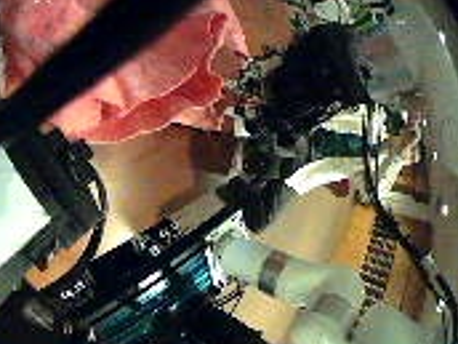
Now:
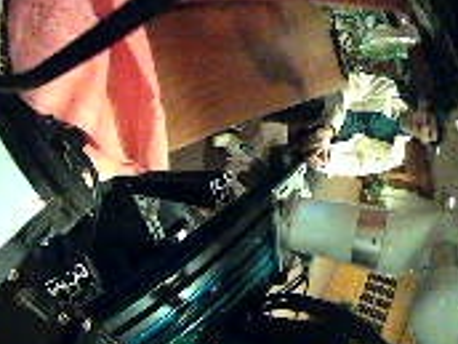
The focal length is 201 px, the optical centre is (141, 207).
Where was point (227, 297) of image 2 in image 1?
[174, 300]
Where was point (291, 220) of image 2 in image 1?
[222, 252]
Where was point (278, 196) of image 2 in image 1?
[208, 239]
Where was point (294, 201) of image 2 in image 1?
[225, 239]
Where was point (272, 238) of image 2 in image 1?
[207, 265]
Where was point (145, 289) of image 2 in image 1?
[114, 296]
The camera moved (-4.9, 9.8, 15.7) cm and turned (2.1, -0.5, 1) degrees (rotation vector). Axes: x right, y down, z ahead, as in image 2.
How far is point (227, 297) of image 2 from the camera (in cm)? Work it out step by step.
Same point in image 1: (174, 300)
Lens distortion: too large to triangulate
Depth ≈ 25.7 cm
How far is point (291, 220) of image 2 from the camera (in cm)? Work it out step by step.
Same point in image 1: (222, 252)
Lens distortion: too large to triangulate
Depth ≈ 27.3 cm
